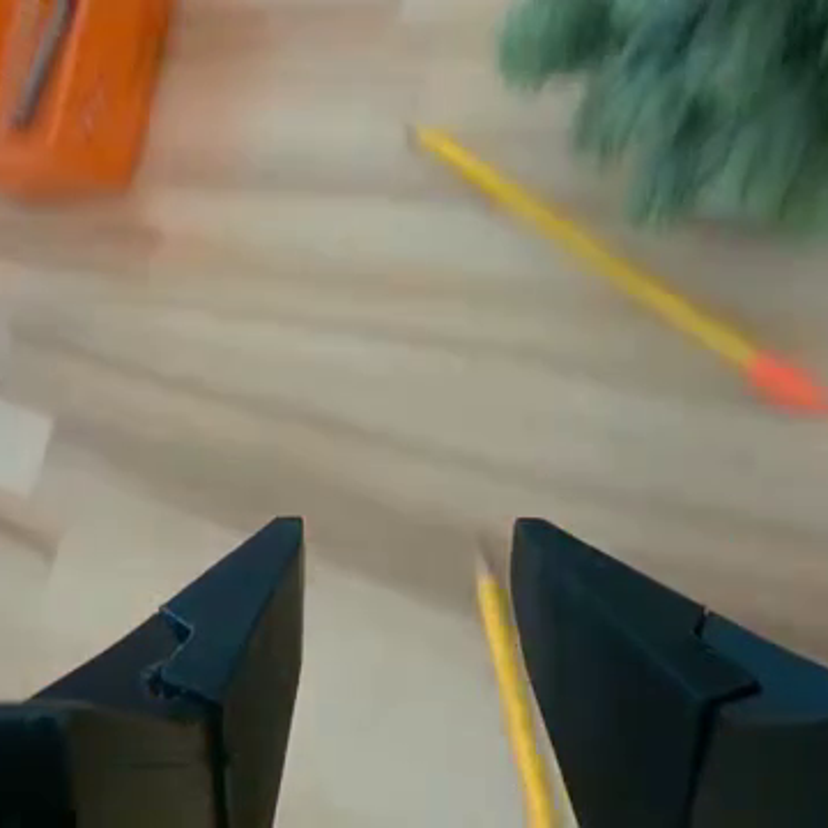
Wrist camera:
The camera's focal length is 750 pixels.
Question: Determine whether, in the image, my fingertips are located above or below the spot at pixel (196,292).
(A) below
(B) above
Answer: (A)

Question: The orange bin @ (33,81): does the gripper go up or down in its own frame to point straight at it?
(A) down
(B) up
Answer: (B)

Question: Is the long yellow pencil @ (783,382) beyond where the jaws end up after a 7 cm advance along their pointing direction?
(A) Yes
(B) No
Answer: (A)

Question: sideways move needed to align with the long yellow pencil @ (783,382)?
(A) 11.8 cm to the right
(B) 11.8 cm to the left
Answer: (A)

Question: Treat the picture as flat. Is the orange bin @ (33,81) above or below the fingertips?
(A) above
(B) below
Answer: (A)

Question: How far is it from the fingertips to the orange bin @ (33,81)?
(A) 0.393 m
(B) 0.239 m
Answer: (A)

